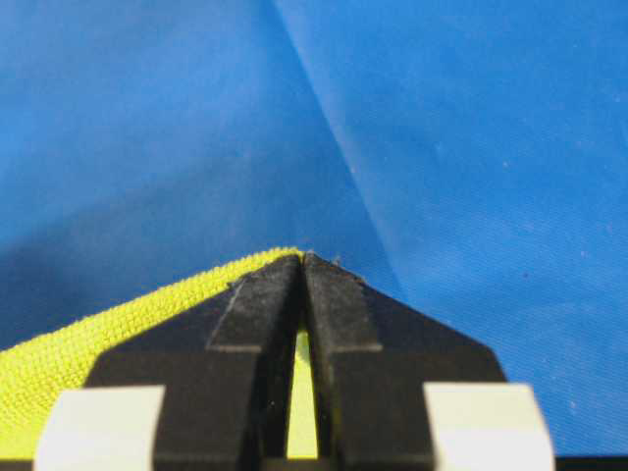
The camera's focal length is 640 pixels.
<question>What depth does the camera see the surface at <607, 260> at in meters?</question>
<answer>0.270</answer>
<question>depth from camera for the surface at <360, 158>
Report lengths in meters.</question>
<answer>0.279</answer>
<question>Which sits further from the lens, the surface at <506, 188> or the towel at <59, 369>?</question>
<answer>surface at <506, 188></answer>
<question>How far is the surface at <98, 154> from where the picture was taken in meters?</question>
<answer>0.276</answer>
<question>I want to know how far the surface at <444, 37> is from the camera. Report lengths in meters.</question>
<answer>0.294</answer>
